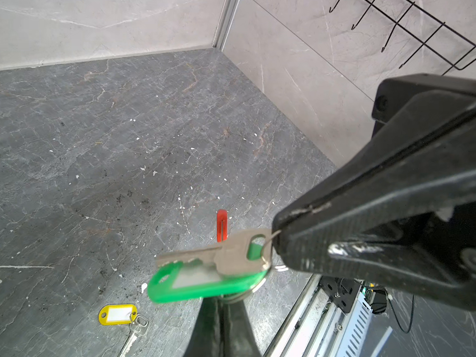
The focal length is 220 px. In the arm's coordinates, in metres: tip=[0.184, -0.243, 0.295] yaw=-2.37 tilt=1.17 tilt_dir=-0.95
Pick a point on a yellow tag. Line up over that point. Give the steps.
Yellow tag: pixel (115, 314)
Spot straight below the gripper: (221, 294)
Offset right in the picture ~ -0.060 m
Offset up in the picture ~ 0.025 m, after correcting for the viewing angle (in raw pixels, the point is below the landing spot)
Picture right, in the arm's axes = (cos(yaw), sin(yaw)) = (cos(-2.37), sin(-2.37)) = (-0.717, -0.697)
Picture up, in the arm's axes = (-sin(yaw), cos(yaw)) = (0.697, -0.717)
Move = offset right * picture right + offset up * picture up = -0.060 * (-0.717, -0.697) + 0.025 * (0.697, -0.717) = (0.060, 0.024) m
Goal = tip + move = (0.184, -0.243) + (0.060, 0.024) = (0.244, -0.219) m
Distance to move = sqrt(0.060**2 + 0.024**2) = 0.065 m
Lined up already (within 0.02 m)? 0.065 >= 0.02, so no
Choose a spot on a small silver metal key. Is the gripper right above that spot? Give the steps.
Small silver metal key: pixel (139, 325)
Spot straight below the gripper: (221, 294)
Offset right in the picture ~ -0.027 m
Offset up in the picture ~ 0.014 m, after correcting for the viewing angle (in raw pixels, the point is below the landing spot)
Picture right, in the arm's axes = (cos(yaw), sin(yaw)) = (cos(-2.37), sin(-2.37)) = (-0.717, -0.697)
Picture up, in the arm's axes = (-sin(yaw), cos(yaw)) = (0.697, -0.717)
Move = offset right * picture right + offset up * picture up = -0.027 * (-0.717, -0.697) + 0.014 * (0.697, -0.717) = (0.029, 0.009) m
Goal = tip + move = (0.184, -0.243) + (0.029, 0.009) = (0.213, -0.234) m
Distance to move = sqrt(0.029**2 + 0.009**2) = 0.030 m
Lined up (within 0.02 m)? 0.030 >= 0.02, so no
